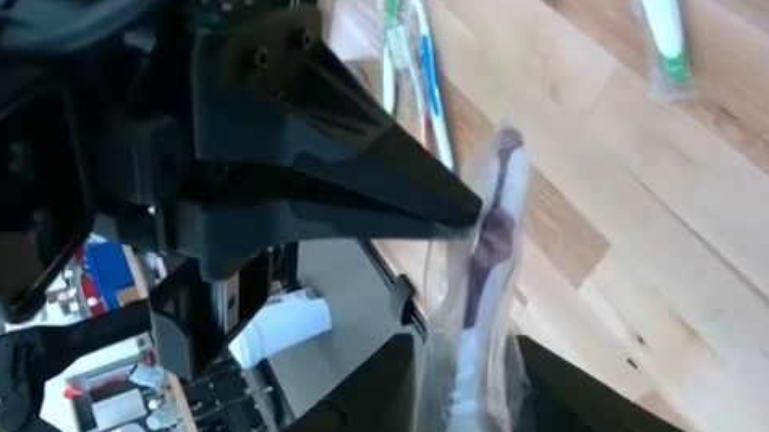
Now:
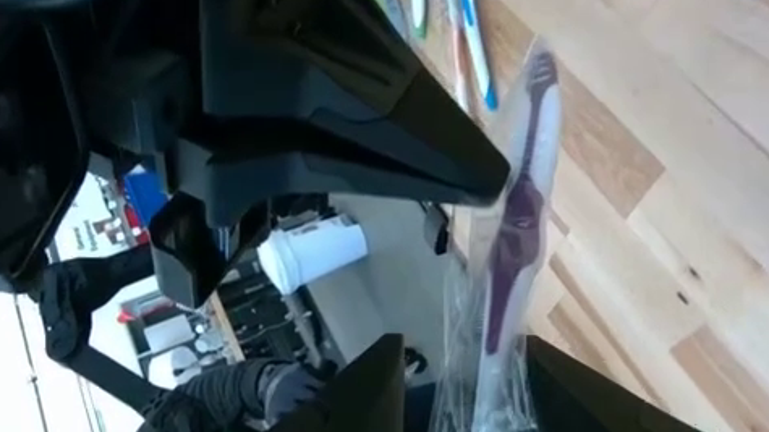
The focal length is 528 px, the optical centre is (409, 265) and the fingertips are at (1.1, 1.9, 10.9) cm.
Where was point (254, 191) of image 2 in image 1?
[247, 241]
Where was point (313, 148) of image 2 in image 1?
[298, 195]
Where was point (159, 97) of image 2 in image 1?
[159, 153]
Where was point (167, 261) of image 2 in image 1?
[165, 324]
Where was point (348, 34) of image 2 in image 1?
[326, 100]
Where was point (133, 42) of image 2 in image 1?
[137, 107]
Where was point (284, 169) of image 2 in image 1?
[272, 217]
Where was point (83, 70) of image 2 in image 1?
[92, 131]
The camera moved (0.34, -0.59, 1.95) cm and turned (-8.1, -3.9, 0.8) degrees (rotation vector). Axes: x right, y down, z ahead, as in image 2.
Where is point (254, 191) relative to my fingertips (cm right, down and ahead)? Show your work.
Same point in image 1: (247, 241)
Lens distortion: small
Without the rotation = (247, 241) rotated by (8.1, 3.9, -0.8) degrees = (283, 168)
Shift in x = 283 - 254 = 29 px
Pixels from centre = 283 - 409 = -126 px
Depth = (focal length × move right - pixels from centre × move ahead) / shift = (528 × 0.34 - (-126) × 1.95) / 29 = (179.52 - (-245.7)) / 29 = 425.22 / 29 = 14.7 cm
Right of the camera = (x - centre x) × depth / focal length = (254 - 409) × 14.7 / 528 = -4.3 cm
Down from the camera = (y - centre y) × depth / focal length = (191 - 265) × 14.7 / 528 = -2.1 cm
From the fingertips = (right, down, depth) - fingertips = (-4.3, -2.1, 14.7) - (1.1, 1.9, 10.9) = (-5.4, -4.0, 3.8) cm
Between the fingers? no
